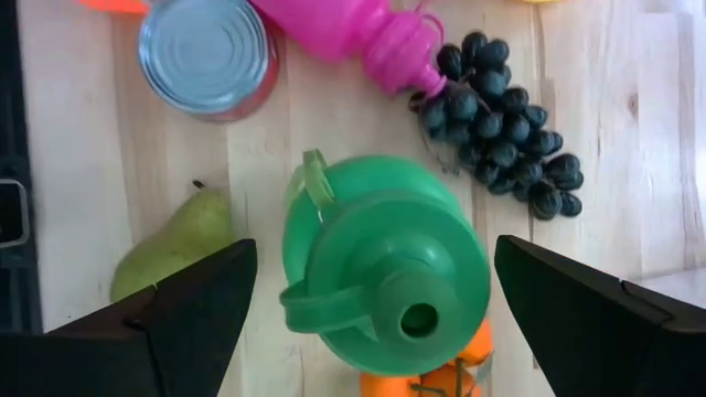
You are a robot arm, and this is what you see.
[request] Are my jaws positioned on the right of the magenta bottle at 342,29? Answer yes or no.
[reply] yes
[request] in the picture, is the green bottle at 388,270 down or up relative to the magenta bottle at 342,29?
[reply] down
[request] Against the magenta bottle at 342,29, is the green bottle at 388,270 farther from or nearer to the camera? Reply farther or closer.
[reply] closer
